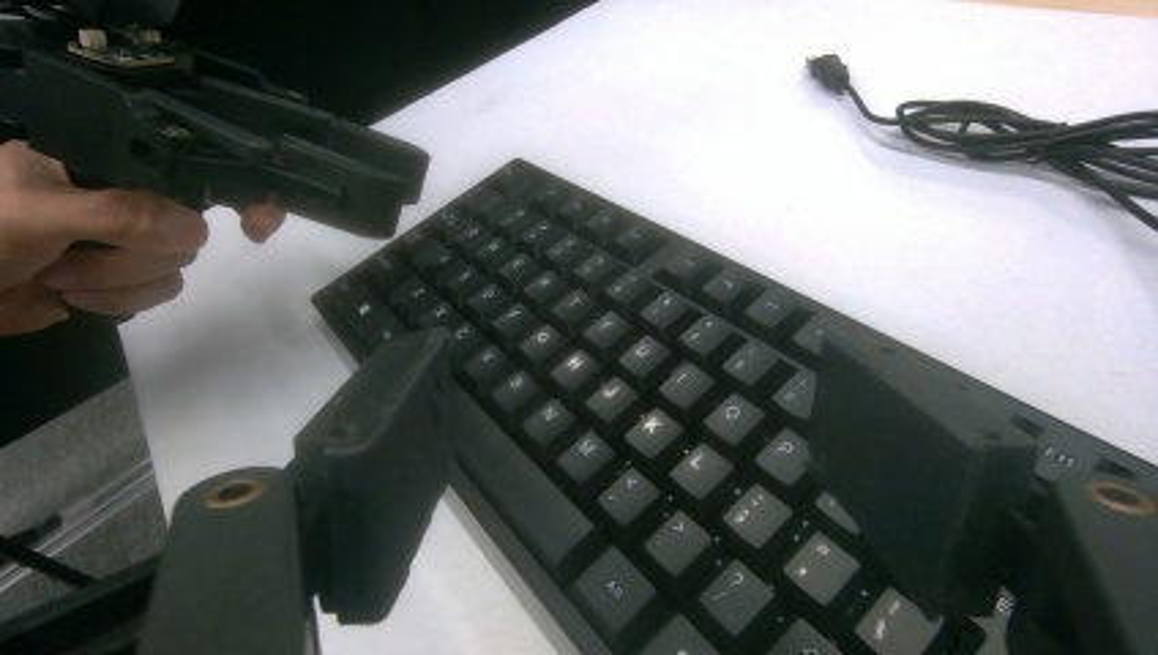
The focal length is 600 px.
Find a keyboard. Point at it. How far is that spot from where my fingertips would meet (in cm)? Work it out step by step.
Where the fingertips would meet: pixel (625, 362), depth ≈ 11.2 cm
Keyboard: pixel (637, 350), depth ≈ 19.9 cm
Forward = object depth - fingertip depth = 19.9 - 11.2 = 8.7 cm
Right of the fingertips ≈ 1.1 cm
Down from the fingertips ≈ 0.1 cm
Distance = √(forward² + right² + down²) = √(8.7² + 1.1² + 0.1²) = 8.8 cm
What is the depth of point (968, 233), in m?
0.230
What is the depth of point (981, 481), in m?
0.067
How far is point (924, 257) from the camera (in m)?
0.227
